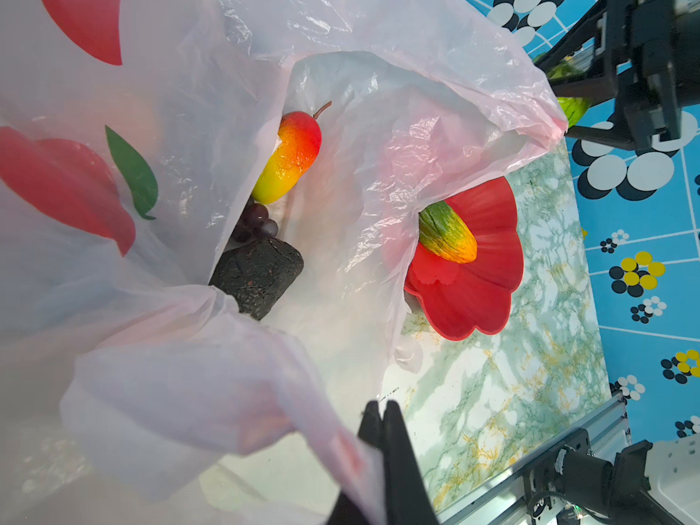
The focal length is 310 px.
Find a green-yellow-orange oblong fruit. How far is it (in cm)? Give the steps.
Position in the image: (445, 236)
Edges: (432, 251), (462, 221)
Apparent size = sqrt((462 - 432)^2 + (251 - 221)^2) = 42 px
Real size: about 4.9 cm
Distance from the camera = focal length * real size / apparent size = 310 * 4.9 / 42 = 36.2 cm
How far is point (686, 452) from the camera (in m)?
0.341
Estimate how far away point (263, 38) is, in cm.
17.9
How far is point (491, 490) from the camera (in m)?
0.383
